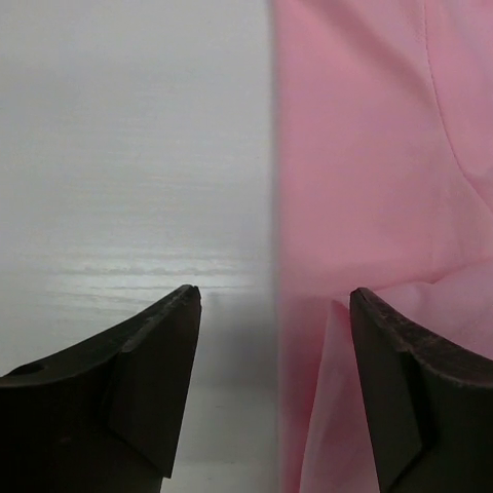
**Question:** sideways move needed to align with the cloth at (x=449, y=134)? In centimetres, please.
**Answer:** 8 cm to the right

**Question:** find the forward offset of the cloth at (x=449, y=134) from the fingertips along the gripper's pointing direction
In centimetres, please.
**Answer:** 9 cm

